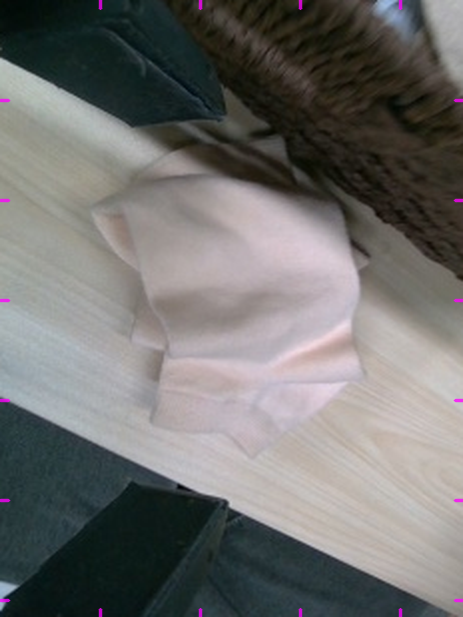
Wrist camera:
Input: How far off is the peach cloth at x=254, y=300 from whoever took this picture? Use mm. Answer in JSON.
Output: {"answer_mm": 165}
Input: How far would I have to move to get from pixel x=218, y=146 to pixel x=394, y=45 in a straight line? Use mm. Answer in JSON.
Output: {"answer_mm": 109}
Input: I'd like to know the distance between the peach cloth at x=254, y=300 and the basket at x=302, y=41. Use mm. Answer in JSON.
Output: {"answer_mm": 100}
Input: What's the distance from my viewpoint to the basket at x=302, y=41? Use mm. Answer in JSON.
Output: {"answer_mm": 77}
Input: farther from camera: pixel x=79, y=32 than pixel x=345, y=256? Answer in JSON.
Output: {"answer": false}
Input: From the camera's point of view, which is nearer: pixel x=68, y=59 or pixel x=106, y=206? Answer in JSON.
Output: {"answer": "pixel x=68, y=59"}
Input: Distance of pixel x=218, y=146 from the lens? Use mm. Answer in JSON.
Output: {"answer_mm": 169}
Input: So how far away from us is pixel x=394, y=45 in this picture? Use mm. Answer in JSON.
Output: {"answer_mm": 67}
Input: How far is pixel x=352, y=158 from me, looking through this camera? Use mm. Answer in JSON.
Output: {"answer_mm": 147}
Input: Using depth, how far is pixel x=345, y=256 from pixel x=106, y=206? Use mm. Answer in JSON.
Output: {"answer_mm": 96}
